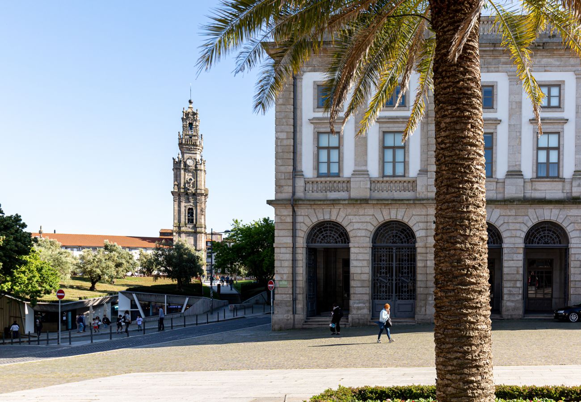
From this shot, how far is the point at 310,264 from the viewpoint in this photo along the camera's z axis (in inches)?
1081

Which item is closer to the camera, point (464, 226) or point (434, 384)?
point (464, 226)

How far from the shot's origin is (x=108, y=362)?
19734 millimetres

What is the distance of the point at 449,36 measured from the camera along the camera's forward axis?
7.53 m

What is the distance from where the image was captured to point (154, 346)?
954 inches

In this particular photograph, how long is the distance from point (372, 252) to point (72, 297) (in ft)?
122

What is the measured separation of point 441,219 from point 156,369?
12464 mm

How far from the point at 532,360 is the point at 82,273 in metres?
69.8

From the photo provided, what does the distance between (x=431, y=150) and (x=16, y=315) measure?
3412 cm

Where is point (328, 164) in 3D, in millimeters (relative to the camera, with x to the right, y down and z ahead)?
(1756, -1694, 26688)

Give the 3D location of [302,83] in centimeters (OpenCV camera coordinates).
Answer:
(57, -548, 2680)

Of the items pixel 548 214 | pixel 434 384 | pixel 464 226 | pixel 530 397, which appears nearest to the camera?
pixel 464 226

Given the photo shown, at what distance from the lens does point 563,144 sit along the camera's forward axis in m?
25.8

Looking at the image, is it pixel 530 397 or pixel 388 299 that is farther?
pixel 388 299

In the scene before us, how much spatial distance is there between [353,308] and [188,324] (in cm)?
1746

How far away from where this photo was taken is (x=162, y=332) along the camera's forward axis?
1387 inches

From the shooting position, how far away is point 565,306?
25688 millimetres

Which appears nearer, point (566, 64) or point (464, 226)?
point (464, 226)

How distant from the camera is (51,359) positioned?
23.0m

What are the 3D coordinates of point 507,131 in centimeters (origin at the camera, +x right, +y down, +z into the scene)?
(980, -315, 2588)

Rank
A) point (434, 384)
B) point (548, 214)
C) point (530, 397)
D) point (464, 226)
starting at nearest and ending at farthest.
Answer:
point (464, 226) → point (530, 397) → point (434, 384) → point (548, 214)

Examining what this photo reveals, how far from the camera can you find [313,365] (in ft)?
54.2

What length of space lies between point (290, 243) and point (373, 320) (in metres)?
5.14
